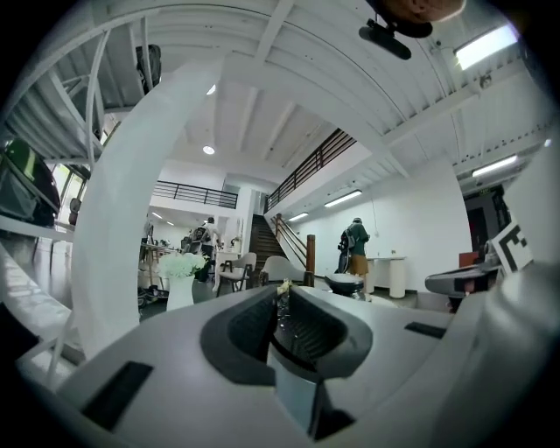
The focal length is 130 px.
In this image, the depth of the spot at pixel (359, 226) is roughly 236cm.
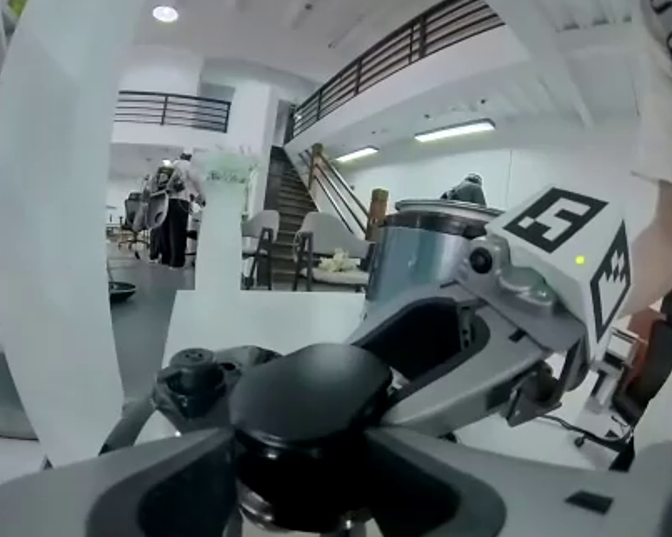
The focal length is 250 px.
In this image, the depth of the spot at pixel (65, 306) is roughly 34cm.
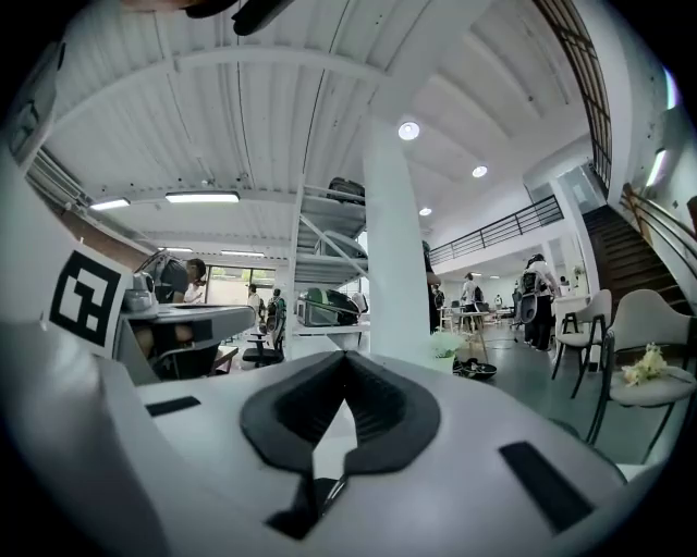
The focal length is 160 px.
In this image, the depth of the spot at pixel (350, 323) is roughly 104cm.
